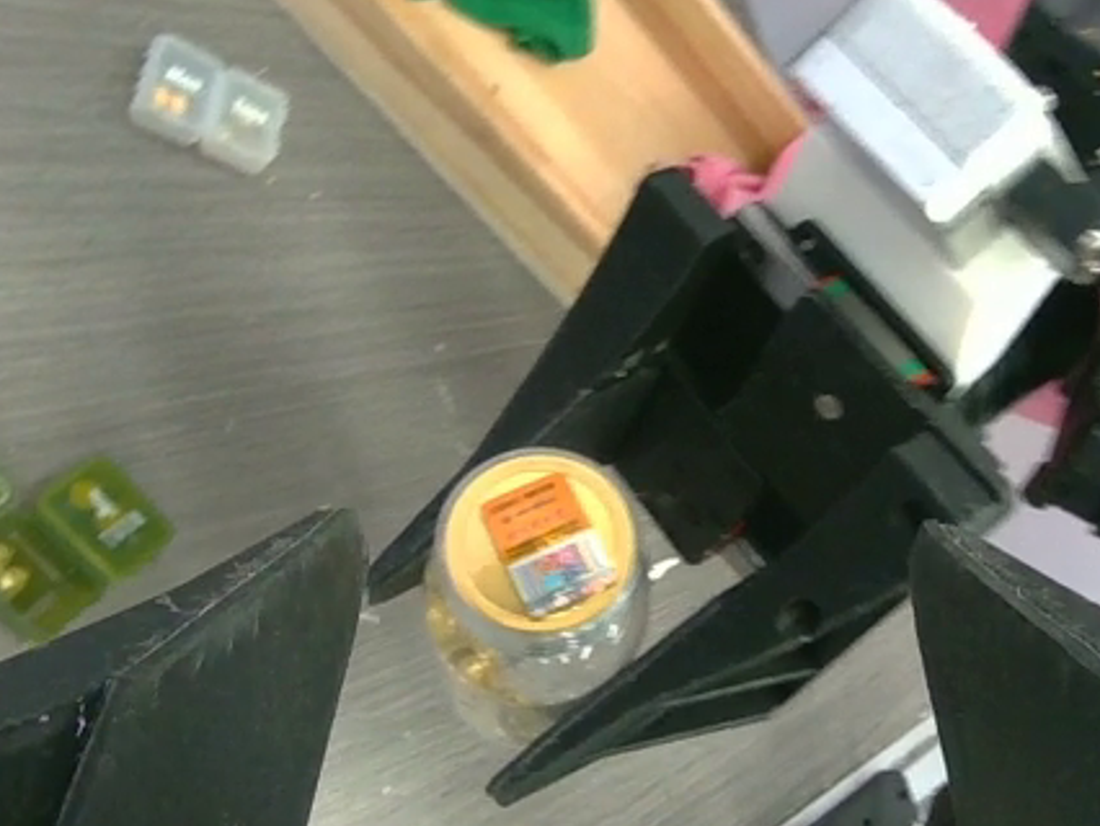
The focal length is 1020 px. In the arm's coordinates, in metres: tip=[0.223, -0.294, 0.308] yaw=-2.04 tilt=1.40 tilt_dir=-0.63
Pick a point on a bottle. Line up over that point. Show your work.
Bottle: pixel (538, 576)
Spot straight below the gripper: (74, 747)
Gap right in the picture ≈ 0.015 m
Gap up in the picture ≈ 0.008 m
Picture right, in the arm's axes = (cos(yaw), sin(yaw)) = (cos(-2.04), sin(-2.04)) = (-0.452, -0.892)
Picture up, in the arm's axes = (-sin(yaw), cos(yaw)) = (0.892, -0.452)
Move = gap right * picture right + gap up * picture up = 0.015 * (-0.452, -0.892) + 0.008 * (0.892, -0.452) = (0.000, -0.017) m
New position = tip + move = (0.223, -0.294) + (0.000, -0.017) = (0.223, -0.311) m
Distance to move = sqrt(0.000^2 + (-0.017)^2) = 0.017 m
Lined up before moving (within 0.02 m)? 0.017 < 0.02, so yes
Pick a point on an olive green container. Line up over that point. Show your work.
Olive green container: pixel (9, 525)
Spot straight below the gripper: (74, 747)
Gap right in the picture ≈ -0.041 m
Gap up in the picture ≈ 0.065 m
Picture right, in the arm's axes = (cos(yaw), sin(yaw)) = (cos(-2.04), sin(-2.04)) = (-0.452, -0.892)
Picture up, in the arm's axes = (-sin(yaw), cos(yaw)) = (0.892, -0.452)
Move = gap right * picture right + gap up * picture up = -0.041 * (-0.452, -0.892) + 0.065 * (0.892, -0.452) = (0.077, 0.007) m
New position = tip + move = (0.223, -0.294) + (0.077, 0.007) = (0.300, -0.287) m
Distance to move = sqrt(0.077^2 + 0.007^2) = 0.077 m
Lined up before moving (within 0.02 m)? 0.077 >= 0.02, so no
